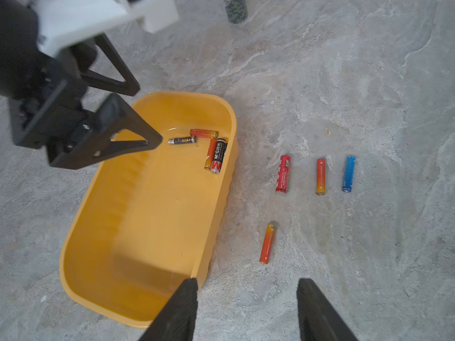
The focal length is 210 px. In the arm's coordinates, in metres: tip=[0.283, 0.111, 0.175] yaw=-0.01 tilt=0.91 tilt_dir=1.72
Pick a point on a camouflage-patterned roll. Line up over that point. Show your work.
Camouflage-patterned roll: pixel (234, 1)
Where the gripper would land: (277, 278)
Offset right in the image ≈ -0.048 m
Offset up in the image ≈ 0.417 m
Image right, in the arm's axes = (cos(yaw), sin(yaw)) = (cos(-0.01), sin(-0.01)) = (1.000, -0.010)
Image up, in the arm's axes = (-sin(yaw), cos(yaw)) = (0.010, 1.000)
Move = offset right × image right + offset up × image up = -0.048 × (1.000, -0.010) + 0.417 × (0.010, 1.000) = (-0.044, 0.417) m
New position = tip + move = (0.283, 0.111) + (-0.044, 0.417) = (0.239, 0.528) m
Distance to move = √((-0.044)² + 0.417²) = 0.419 m
Already lined up (within 0.02 m)? 0.419 ≥ 0.02, so no
